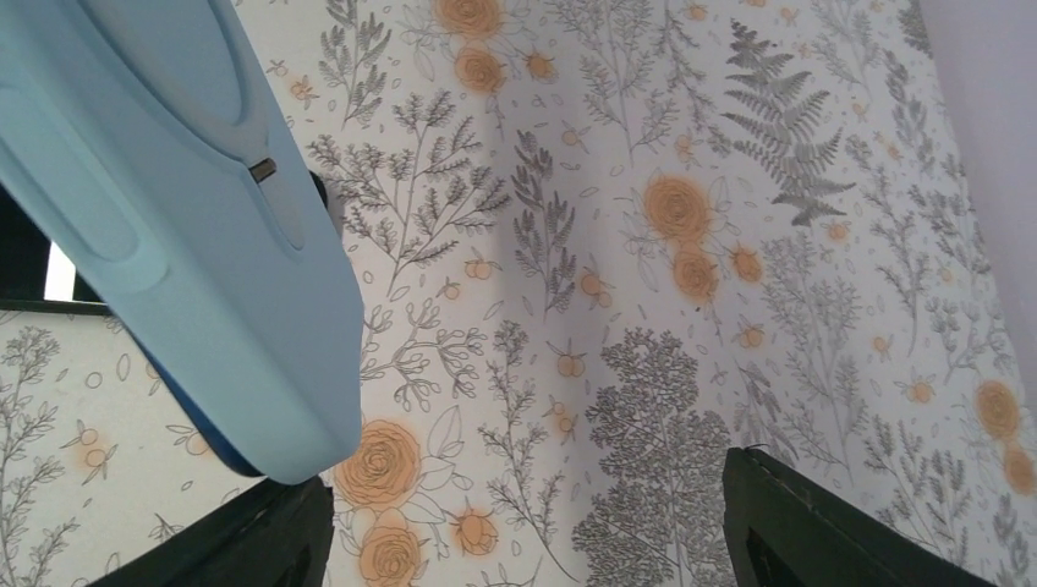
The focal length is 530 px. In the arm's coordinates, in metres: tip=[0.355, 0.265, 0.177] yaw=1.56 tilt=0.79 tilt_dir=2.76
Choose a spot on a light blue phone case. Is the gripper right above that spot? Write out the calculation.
Light blue phone case: pixel (157, 176)
Where the gripper would land: (417, 464)
Gap right in the image ≈ -0.057 m
Gap up in the image ≈ 0.038 m
Image right, in the arm's axes = (cos(yaw), sin(yaw)) = (cos(1.56), sin(1.56)) = (0.011, 1.000)
Image up, in the arm's axes = (-sin(yaw), cos(yaw)) = (-1.000, 0.011)
Move = gap right × image right + gap up × image up = -0.057 × (0.011, 1.000) + 0.038 × (-1.000, 0.011) = (-0.039, -0.057) m
Goal = tip + move = (0.355, 0.265) + (-0.039, -0.057) = (0.316, 0.208) m
Length of the move = √((-0.039)² + (-0.057)²) = 0.069 m
Lined up (within 0.02 m)? 0.069 ≥ 0.02, so no
